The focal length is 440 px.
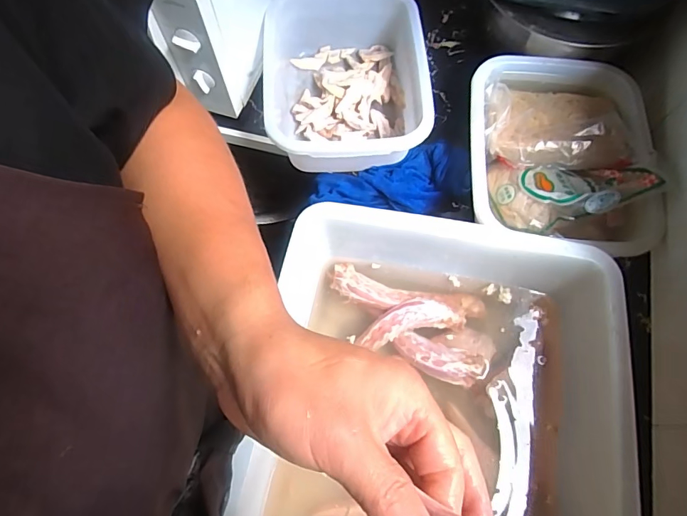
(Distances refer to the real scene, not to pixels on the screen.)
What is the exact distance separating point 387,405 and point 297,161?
58.0cm

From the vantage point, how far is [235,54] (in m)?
0.681

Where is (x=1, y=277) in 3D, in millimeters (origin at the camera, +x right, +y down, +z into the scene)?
(-133, 8, 171)

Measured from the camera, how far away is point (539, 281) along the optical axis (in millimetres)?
558

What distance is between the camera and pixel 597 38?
0.597m

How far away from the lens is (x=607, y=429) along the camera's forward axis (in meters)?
0.478

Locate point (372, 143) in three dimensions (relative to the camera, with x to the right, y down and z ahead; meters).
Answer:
(0.041, -0.162, 0.622)

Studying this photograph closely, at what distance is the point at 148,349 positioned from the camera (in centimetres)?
25.0

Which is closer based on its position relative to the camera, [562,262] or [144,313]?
[144,313]

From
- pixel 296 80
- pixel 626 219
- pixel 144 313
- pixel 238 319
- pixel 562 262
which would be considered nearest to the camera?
pixel 238 319

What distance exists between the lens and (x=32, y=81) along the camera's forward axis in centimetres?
18.1

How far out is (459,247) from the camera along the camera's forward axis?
21.30 inches

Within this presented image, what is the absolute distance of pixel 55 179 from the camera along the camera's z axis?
184mm

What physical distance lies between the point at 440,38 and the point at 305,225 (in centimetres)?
48.4

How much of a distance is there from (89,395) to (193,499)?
0.165m

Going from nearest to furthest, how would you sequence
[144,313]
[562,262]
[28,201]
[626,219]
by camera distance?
1. [28,201]
2. [144,313]
3. [562,262]
4. [626,219]

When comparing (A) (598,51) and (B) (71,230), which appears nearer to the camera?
(B) (71,230)

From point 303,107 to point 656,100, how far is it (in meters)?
0.519

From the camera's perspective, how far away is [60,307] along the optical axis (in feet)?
0.642

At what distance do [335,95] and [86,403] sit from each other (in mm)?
636

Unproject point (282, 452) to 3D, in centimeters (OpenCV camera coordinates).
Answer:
(-2.5, 8.0, 18.1)

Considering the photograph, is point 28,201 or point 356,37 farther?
point 356,37

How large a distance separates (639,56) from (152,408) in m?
0.709
